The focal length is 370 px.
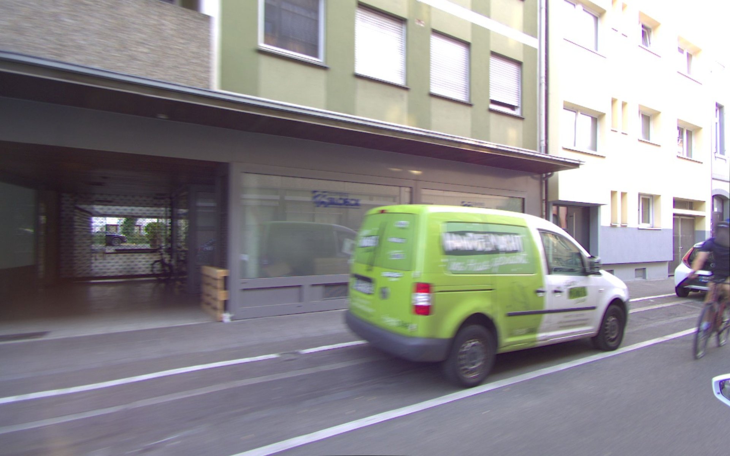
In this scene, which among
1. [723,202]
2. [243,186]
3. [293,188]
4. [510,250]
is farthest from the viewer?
[723,202]

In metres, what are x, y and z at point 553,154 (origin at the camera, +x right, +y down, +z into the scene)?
(4.26, -1.70, 8.60)

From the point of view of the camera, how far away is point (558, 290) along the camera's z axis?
4548 millimetres

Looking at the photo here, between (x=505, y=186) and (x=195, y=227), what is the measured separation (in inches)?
302

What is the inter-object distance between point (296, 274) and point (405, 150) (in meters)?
3.35

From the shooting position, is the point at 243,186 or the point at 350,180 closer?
the point at 243,186

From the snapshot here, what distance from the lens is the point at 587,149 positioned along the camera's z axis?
1084 cm

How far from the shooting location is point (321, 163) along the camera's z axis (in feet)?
22.6

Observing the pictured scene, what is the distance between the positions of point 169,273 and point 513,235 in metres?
10.2

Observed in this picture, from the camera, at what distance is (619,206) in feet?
40.9

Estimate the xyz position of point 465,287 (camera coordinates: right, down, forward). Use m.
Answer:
(0.99, 0.55, 3.78)

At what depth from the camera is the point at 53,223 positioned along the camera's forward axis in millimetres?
10616

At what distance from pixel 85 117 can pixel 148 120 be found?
0.74m

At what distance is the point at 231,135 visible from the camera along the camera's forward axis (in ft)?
19.9

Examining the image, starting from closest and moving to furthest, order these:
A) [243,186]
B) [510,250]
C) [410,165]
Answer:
1. [510,250]
2. [243,186]
3. [410,165]

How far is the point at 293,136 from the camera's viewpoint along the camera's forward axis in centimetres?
661

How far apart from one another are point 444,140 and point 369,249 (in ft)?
12.2

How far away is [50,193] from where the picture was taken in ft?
33.9

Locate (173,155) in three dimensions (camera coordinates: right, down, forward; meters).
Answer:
(-3.12, -1.16, 6.01)

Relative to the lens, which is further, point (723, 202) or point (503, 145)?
point (723, 202)

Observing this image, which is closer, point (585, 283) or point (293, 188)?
point (585, 283)

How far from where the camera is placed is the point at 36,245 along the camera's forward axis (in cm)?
895

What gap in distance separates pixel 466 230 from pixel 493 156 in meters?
5.19
